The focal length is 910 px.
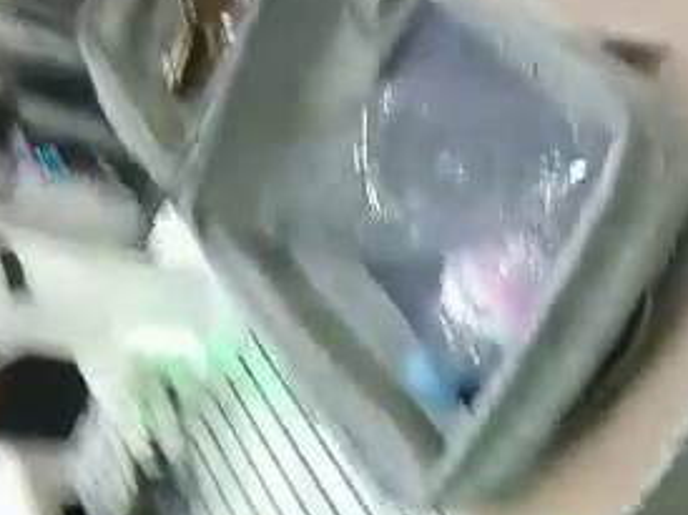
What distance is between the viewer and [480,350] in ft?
1.590

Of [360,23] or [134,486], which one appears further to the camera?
[134,486]

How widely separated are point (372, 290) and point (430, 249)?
2.06 inches

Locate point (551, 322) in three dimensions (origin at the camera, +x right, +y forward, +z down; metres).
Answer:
(0.086, 0.372, 0.026)

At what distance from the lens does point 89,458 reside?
114.4 cm

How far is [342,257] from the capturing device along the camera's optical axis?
1.949 ft

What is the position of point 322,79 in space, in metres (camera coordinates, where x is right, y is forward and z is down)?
(-0.013, 0.601, -0.119)

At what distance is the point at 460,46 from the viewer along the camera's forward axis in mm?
542

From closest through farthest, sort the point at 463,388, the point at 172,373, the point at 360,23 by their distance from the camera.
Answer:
1. the point at 463,388
2. the point at 360,23
3. the point at 172,373

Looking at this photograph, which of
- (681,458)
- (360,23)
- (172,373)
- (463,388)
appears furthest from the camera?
(172,373)

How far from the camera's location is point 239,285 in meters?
0.563

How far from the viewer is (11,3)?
81.70 inches

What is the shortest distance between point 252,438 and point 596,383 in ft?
1.725

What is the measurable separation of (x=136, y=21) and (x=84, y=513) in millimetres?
650

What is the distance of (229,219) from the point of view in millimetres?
611

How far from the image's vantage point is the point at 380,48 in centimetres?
58.8

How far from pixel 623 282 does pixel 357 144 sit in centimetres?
26.9

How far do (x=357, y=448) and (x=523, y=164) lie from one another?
0.175 m

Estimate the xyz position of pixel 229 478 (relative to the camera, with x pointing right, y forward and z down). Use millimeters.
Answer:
(-116, 916, 227)

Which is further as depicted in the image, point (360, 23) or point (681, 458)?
point (360, 23)

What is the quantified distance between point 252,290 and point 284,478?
0.348 metres

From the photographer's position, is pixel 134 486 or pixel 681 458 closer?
pixel 681 458

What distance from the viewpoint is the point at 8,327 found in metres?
0.855
